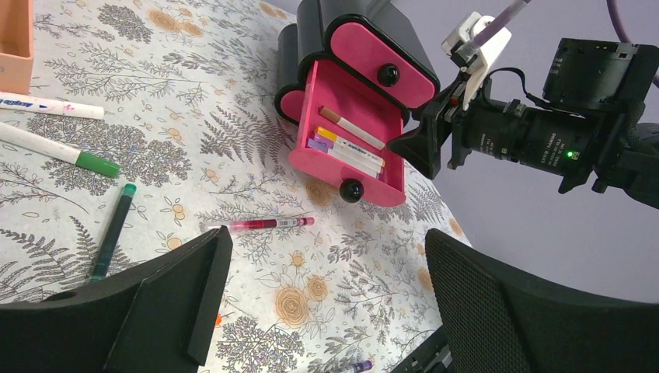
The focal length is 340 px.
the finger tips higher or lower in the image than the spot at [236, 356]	higher
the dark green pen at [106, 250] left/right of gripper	left
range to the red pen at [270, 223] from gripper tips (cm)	22.7
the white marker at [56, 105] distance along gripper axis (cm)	15.5
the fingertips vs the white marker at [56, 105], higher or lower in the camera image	lower
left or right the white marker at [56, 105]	left
